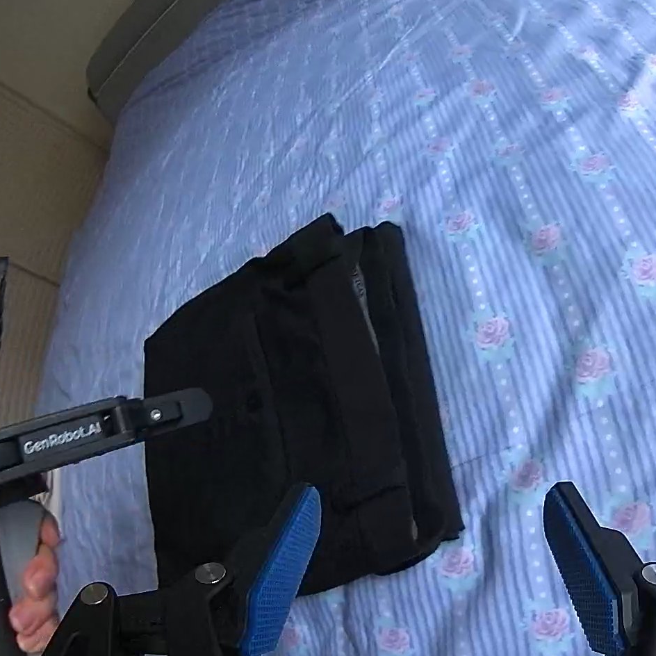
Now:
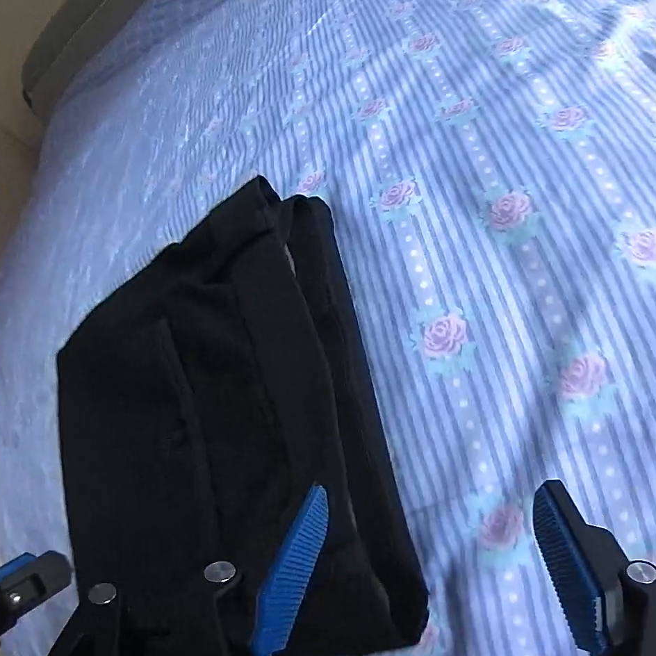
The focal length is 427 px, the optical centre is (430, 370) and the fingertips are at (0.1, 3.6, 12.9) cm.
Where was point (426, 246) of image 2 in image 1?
[481, 264]
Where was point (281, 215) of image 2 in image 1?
[351, 243]
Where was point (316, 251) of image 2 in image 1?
[381, 271]
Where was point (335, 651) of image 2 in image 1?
[386, 570]
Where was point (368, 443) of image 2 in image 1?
[416, 418]
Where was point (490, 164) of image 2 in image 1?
[532, 200]
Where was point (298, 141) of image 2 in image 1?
[378, 169]
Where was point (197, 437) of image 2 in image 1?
[271, 408]
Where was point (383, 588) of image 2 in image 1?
[417, 528]
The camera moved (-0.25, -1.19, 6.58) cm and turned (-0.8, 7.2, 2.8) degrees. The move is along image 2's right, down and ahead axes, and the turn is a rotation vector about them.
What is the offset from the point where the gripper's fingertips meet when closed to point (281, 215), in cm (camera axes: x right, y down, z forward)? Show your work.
Same point in image 1: (351, 243)
Lens distortion: too large to triangulate
Depth ≈ 21.8 cm
Right of the camera ≈ -8.3 cm
Down from the camera ≈ -8.7 cm
From the fingertips = (right, down, depth) − fingertips = (-8.3, -8.7, 21.8) − (0.1, 3.6, 12.9) = (-8.4, -12.3, 8.9) cm
If I closed now, would that point be between the fingertips? no
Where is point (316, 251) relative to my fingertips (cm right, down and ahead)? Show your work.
Same point in image 1: (381, 271)
Lens distortion: too large to triangulate
Depth ≈ 21.0 cm
Right of the camera ≈ -5.9 cm
Down from the camera ≈ -6.1 cm
From the fingertips = (right, down, depth) − fingertips = (-5.9, -6.1, 21.0) − (0.1, 3.6, 12.9) = (-6.0, -9.7, 8.1) cm
If I closed now, would that point be between the fingertips? no
